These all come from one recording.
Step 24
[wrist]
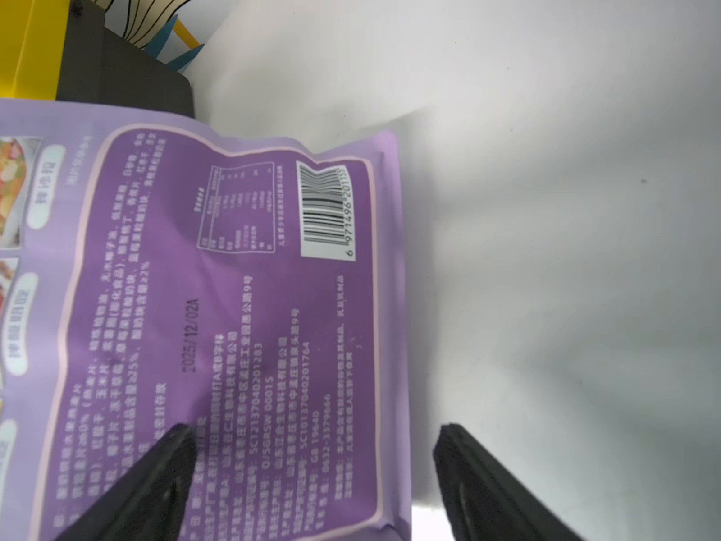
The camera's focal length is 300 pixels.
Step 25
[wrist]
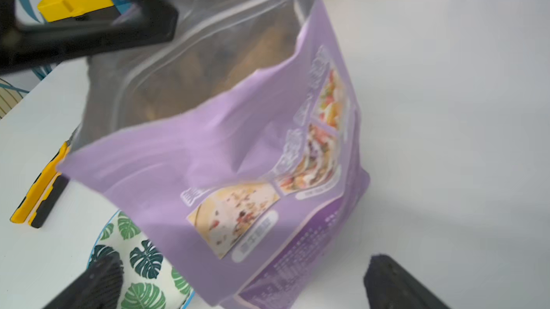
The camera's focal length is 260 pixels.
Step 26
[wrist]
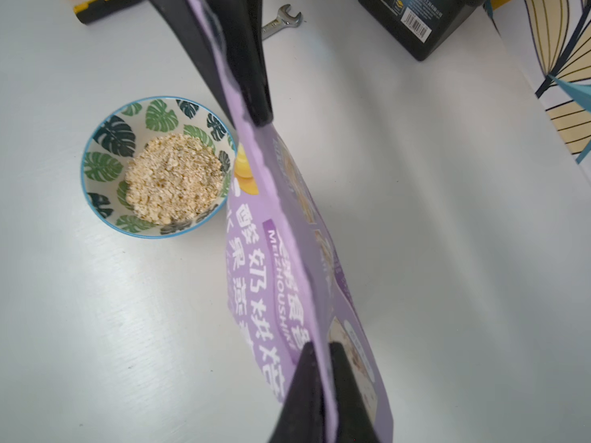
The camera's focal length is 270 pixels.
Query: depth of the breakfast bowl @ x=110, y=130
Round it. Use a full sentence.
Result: The distance between the lens and the breakfast bowl @ x=110, y=130 is 23 cm.
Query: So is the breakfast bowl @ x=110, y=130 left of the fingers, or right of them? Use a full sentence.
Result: To bring the tool in line with the breakfast bowl @ x=110, y=130, nudge it left.
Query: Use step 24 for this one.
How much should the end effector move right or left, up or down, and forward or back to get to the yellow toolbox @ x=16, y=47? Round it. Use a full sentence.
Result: In the end effector's own frame, reaching the yellow toolbox @ x=16, y=47 takes a move of 25 cm left, 13 cm up and 24 cm forward.
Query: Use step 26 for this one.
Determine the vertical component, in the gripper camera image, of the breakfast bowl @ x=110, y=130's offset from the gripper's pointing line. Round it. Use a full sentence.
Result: In the wrist view, the vertical jog that puts the tool tip in line with the breakfast bowl @ x=110, y=130 is 3 cm up.
